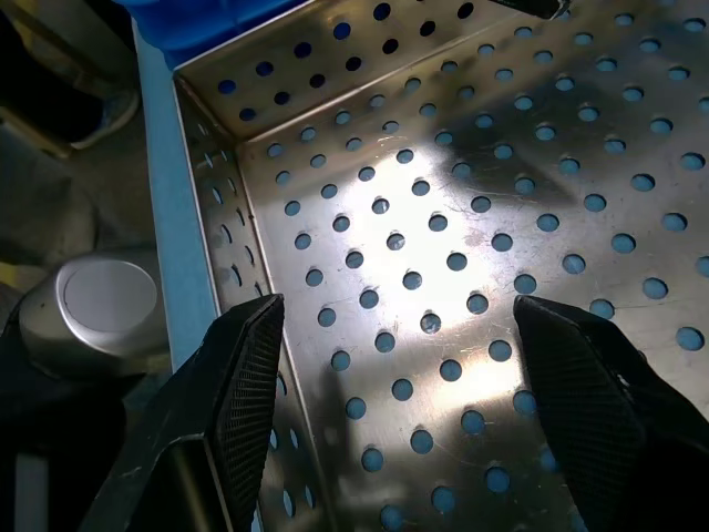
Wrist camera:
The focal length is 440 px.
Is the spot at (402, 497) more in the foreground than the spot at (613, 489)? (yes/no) no
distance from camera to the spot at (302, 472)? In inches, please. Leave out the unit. 4.4
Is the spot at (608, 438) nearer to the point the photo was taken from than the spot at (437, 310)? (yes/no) yes
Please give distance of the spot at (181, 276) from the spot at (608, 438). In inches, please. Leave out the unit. 5.3
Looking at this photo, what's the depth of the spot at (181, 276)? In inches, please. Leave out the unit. 6.0
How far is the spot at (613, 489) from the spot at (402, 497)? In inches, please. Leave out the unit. 2.3
